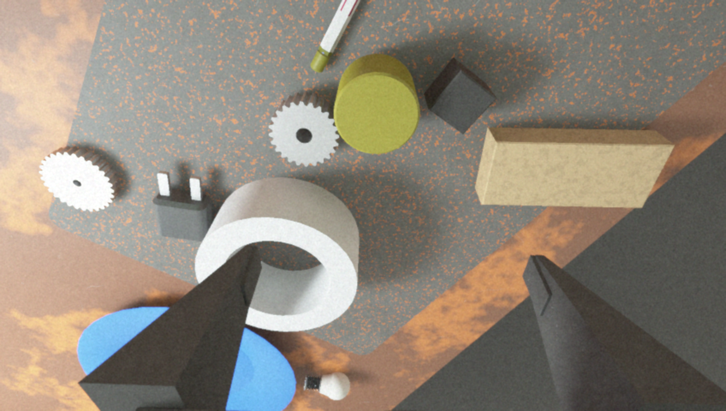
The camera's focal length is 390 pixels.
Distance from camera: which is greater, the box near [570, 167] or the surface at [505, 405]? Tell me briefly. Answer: The surface at [505, 405].
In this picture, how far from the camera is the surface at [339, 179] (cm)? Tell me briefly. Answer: About 28.2cm from the camera.
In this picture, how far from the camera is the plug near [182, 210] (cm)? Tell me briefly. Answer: 27.7cm from the camera.
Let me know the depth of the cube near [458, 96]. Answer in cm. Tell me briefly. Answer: Roughly 21.7cm.
